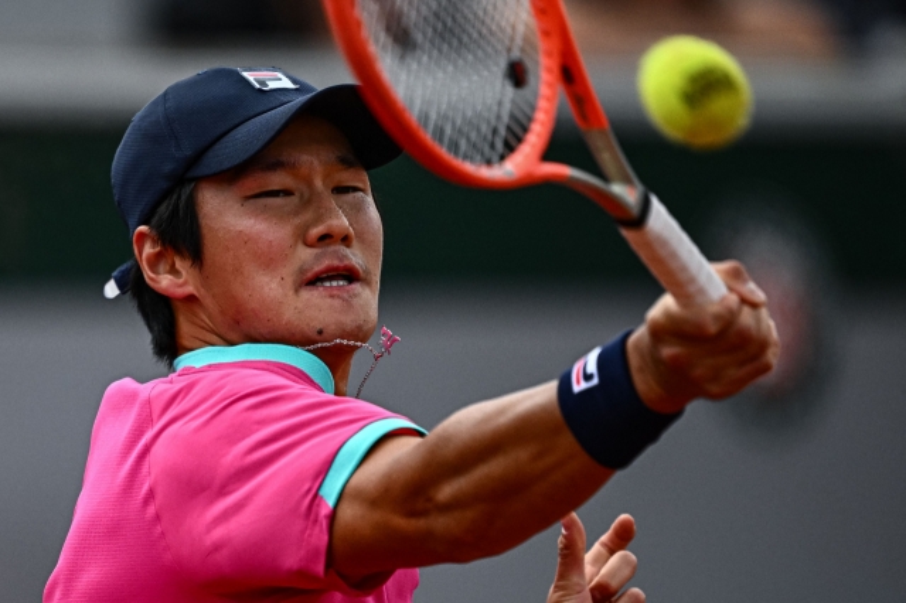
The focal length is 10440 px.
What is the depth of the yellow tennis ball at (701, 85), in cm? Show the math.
Edge pixels: (637, 90), (752, 90)
Actual size ≈ 9.0 cm
Apparent size = 752 - 637 = 115 px
Depth = focal length × actual size / apparent size = 10440 × 9.0 / 115 = 817.0 cm
